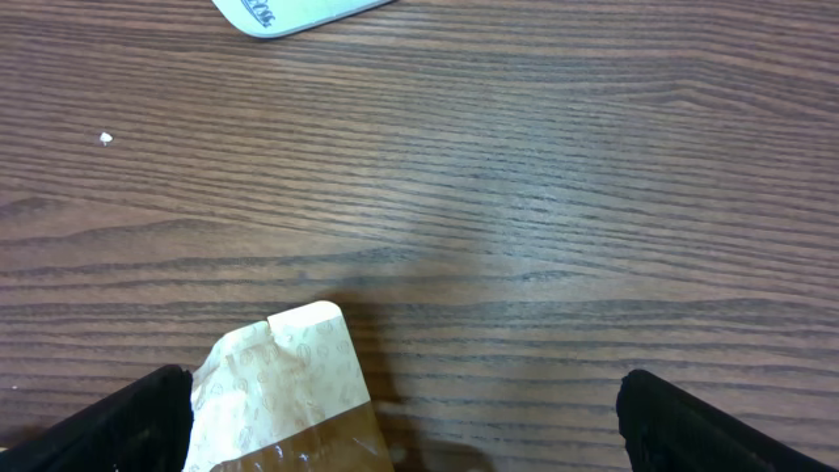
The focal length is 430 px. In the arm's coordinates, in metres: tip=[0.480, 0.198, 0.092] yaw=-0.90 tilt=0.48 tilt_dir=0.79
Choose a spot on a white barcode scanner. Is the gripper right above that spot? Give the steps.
White barcode scanner: at (266, 19)
Where the gripper would land: (430, 322)
Error right in the picture ≈ -0.073 m
Error up in the picture ≈ 0.136 m
Picture right, in the arm's axes = (cos(yaw), sin(yaw)) = (cos(-0.90), sin(-0.90)) = (0.622, -0.783)
Picture up, in the arm's axes = (-sin(yaw), cos(yaw)) = (0.783, 0.622)
Move = error right × picture right + error up × picture up = -0.073 × (0.622, -0.783) + 0.136 × (0.783, 0.622) = (0.061, 0.142) m
Goal = tip + move = (0.480, 0.198) + (0.061, 0.142) = (0.541, 0.340) m
Distance to move = √(0.061² + 0.142²) = 0.155 m
Lined up (within 0.02 m)? 0.155 ≥ 0.02, so no
